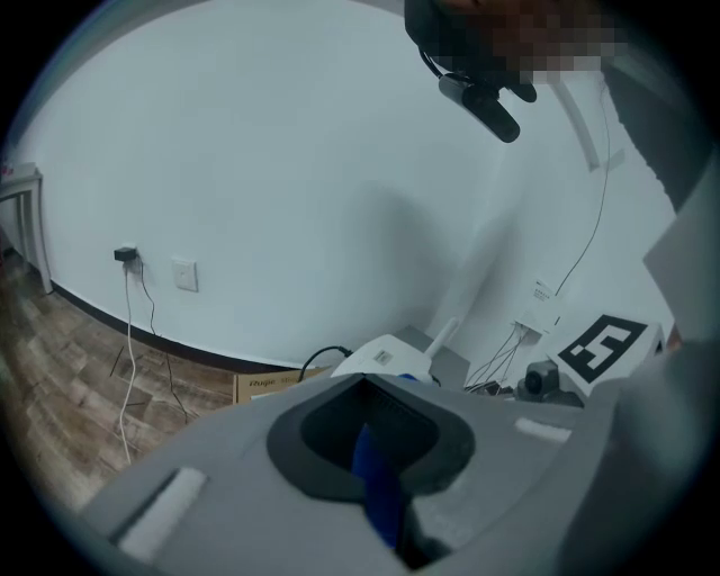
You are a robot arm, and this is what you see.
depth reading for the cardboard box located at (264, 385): 413 millimeters.
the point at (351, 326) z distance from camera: 547 millimeters.
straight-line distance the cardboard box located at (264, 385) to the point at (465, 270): 725 millimeters.
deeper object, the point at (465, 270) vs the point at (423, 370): The point at (465, 270).
